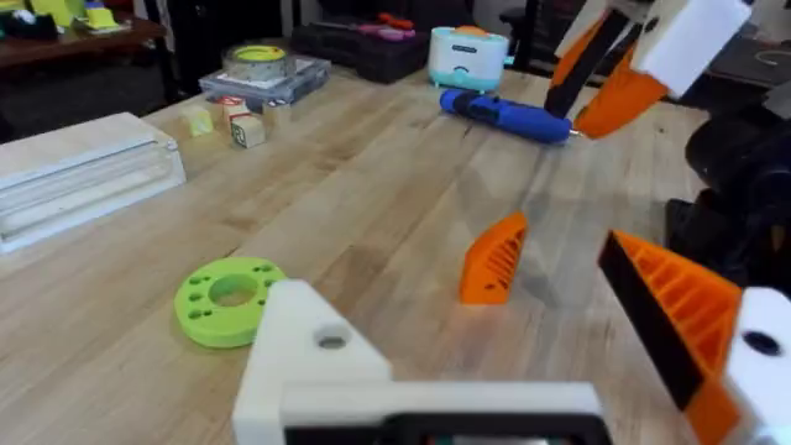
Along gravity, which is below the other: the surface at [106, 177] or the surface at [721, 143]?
The surface at [106, 177].
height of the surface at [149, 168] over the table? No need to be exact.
2 centimetres.
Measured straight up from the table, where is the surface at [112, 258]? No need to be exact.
0 centimetres.
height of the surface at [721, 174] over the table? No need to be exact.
11 centimetres.
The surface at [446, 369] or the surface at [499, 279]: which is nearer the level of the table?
The surface at [446, 369].
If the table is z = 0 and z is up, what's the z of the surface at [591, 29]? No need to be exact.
21 centimetres.
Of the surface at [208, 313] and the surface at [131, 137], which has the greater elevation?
The surface at [131, 137].
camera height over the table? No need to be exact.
29 centimetres.
